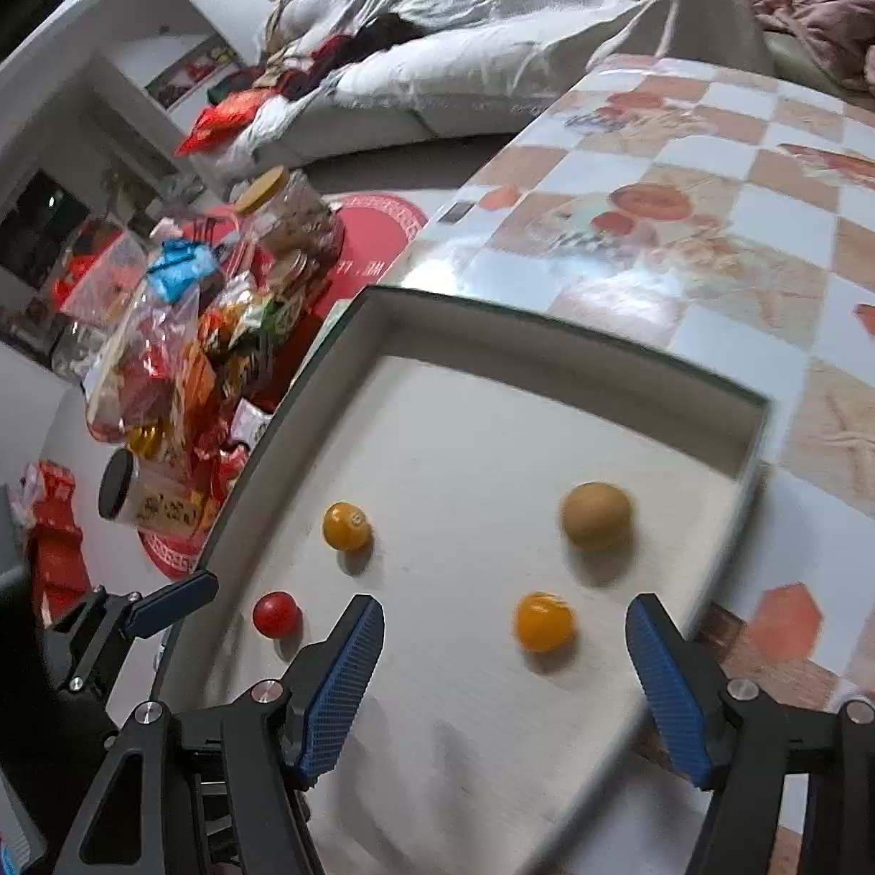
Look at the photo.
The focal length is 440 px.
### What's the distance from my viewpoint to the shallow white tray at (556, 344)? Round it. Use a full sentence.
From the viewpoint of this photo, the shallow white tray at (556, 344) is 18 centimetres away.

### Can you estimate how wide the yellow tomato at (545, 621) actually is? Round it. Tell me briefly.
The width of the yellow tomato at (545, 621) is 2 centimetres.

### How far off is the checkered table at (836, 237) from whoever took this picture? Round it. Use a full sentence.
Looking through the camera, the checkered table at (836, 237) is about 17 centimetres away.

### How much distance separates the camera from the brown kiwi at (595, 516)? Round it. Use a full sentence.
The brown kiwi at (595, 516) has a depth from the camera of 15 centimetres.

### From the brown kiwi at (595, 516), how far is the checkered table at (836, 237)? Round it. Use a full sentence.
The brown kiwi at (595, 516) and the checkered table at (836, 237) are 23 centimetres apart.

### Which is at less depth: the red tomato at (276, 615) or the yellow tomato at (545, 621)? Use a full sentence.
Checking the red tomato at (276, 615) against the yellow tomato at (545, 621), the one with less depth is the yellow tomato.

